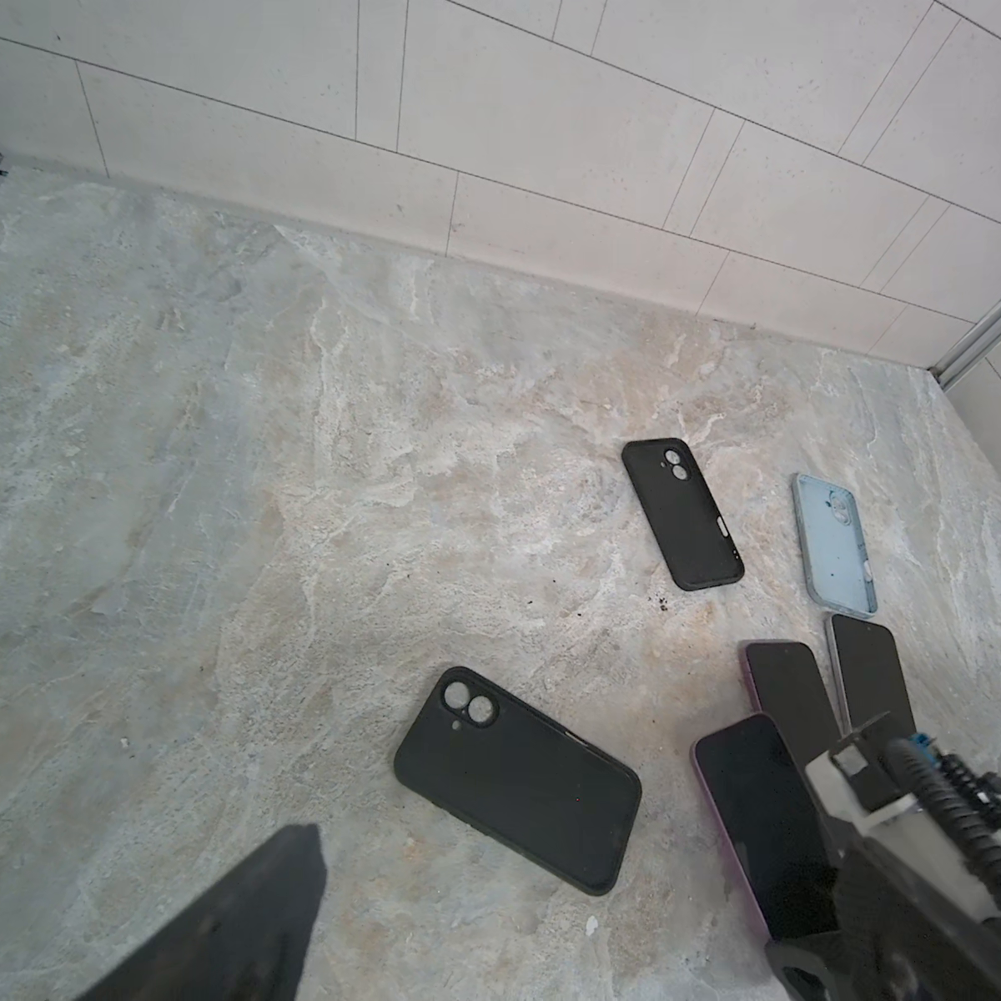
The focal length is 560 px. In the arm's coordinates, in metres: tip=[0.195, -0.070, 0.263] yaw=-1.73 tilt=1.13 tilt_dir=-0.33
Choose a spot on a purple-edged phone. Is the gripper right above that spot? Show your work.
Purple-edged phone: at (762, 804)
Where the gripper would land: (406, 940)
Error right in the image ≈ 0.212 m
Error up in the image ≈ 0.069 m
Image right, in the arm's axes = (cos(yaw), sin(yaw)) = (cos(-1.73), sin(-1.73)) = (-0.159, -0.987)
Image up, in the arm's axes = (-sin(yaw), cos(yaw)) = (0.987, -0.159)
Move = error right × image right + error up × image up = 0.212 × (-0.159, -0.987) + 0.069 × (0.987, -0.159) = (0.034, -0.220) m
Target = tip + move = (0.195, -0.070) + (0.034, -0.220) = (0.229, -0.290) m
Distance to move = √(0.034² + (-0.220)²) = 0.223 m
Lined up (within 0.02 m)? 0.223 ≥ 0.02, so no
